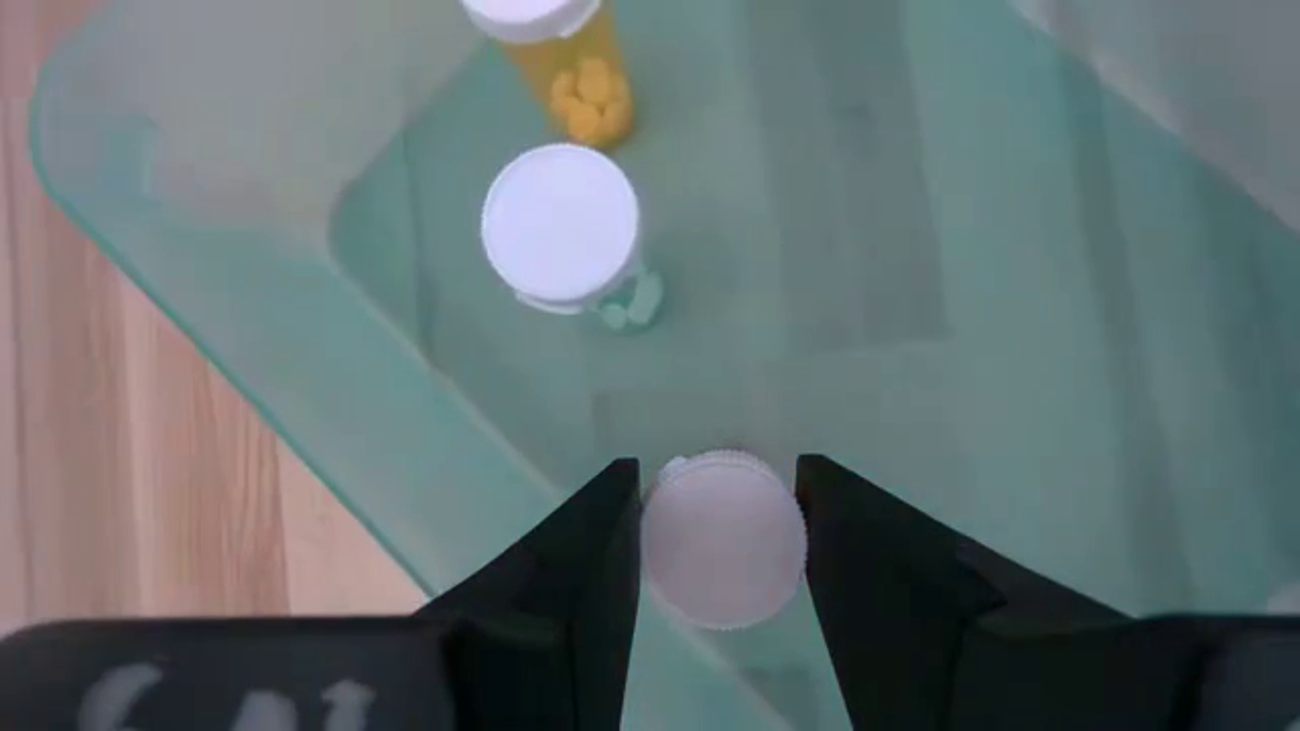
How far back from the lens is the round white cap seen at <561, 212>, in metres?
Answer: Looks like 0.105 m.
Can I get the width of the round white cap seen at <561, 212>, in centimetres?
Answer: The round white cap seen at <561, 212>: about 2.6 cm.
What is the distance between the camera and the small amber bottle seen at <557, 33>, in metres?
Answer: Roughly 0.114 m from the viewpoint.
